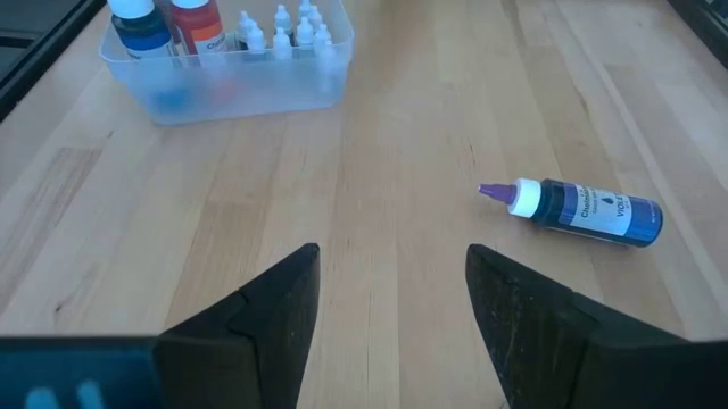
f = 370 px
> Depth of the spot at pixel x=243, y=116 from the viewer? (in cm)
31.9 centimetres
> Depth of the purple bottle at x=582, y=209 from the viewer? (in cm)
25.0 centimetres
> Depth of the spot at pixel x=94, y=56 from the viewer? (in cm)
35.9 centimetres
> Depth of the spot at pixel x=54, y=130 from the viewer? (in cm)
30.1 centimetres
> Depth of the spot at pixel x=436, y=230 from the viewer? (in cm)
27.0 centimetres
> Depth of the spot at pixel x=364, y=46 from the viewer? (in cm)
39.6 centimetres
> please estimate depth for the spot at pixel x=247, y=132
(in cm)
31.3 centimetres
